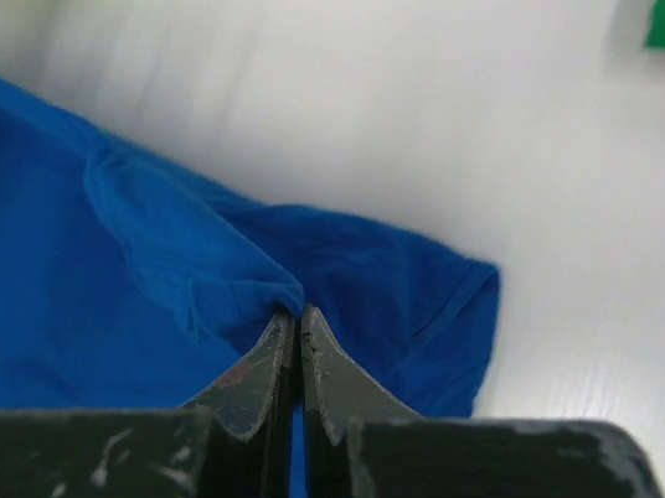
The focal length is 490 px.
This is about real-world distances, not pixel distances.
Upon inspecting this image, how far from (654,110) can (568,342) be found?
15.4cm

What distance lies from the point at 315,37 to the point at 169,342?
0.897ft

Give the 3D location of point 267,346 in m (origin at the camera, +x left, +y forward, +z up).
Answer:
(0.014, 0.107, -0.022)

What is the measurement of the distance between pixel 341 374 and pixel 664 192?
0.292m

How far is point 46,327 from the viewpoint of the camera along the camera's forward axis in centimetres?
42.2

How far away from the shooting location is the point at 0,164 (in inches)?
18.76

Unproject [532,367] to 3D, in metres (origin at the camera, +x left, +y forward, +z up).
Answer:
(-0.123, 0.302, -0.073)

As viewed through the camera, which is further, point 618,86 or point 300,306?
point 618,86

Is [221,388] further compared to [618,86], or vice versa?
[618,86]

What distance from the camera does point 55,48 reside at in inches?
19.31

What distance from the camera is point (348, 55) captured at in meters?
0.383

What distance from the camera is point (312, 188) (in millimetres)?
371

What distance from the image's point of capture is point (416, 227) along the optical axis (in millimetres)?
341

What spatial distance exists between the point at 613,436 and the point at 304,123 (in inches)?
14.52

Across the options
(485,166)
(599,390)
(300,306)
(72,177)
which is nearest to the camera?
(300,306)

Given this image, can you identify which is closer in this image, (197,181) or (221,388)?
(221,388)

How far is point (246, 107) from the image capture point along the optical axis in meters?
0.403

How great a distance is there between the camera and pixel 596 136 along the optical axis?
0.316 meters

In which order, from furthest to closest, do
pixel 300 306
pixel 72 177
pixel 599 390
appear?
pixel 72 177 → pixel 599 390 → pixel 300 306

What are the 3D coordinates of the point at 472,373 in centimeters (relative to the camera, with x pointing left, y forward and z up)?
(-8.7, 30.6, -7.8)

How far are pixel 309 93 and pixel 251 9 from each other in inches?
4.20

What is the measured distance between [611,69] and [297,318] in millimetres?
301

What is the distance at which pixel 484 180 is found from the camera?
332 mm
